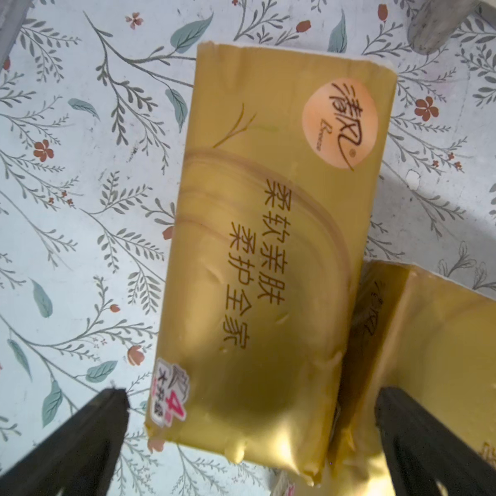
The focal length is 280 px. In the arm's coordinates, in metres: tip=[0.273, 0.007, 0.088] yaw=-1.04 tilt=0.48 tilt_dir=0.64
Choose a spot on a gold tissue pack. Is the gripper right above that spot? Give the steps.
Gold tissue pack: at (287, 126)
Where the gripper would land: (259, 402)
Offset right in the image ≈ 0.011 m
Offset up in the image ≈ 0.088 m
Image right, in the arm's axes = (cos(yaw), sin(yaw)) = (cos(-1.04), sin(-1.04)) = (0.506, -0.862)
Image up, in the arm's axes = (-sin(yaw), cos(yaw)) = (0.862, 0.506)
Move = offset right · image right + offset up · image up = 0.011 · (0.506, -0.862) + 0.088 · (0.862, 0.506) = (0.081, 0.035) m
Goal = tip + move = (0.273, 0.007) + (0.081, 0.035) = (0.354, 0.042) m
Distance to move = √(0.081² + 0.035²) = 0.088 m
Lined up (within 0.02 m)? 0.088 ≥ 0.02, so no
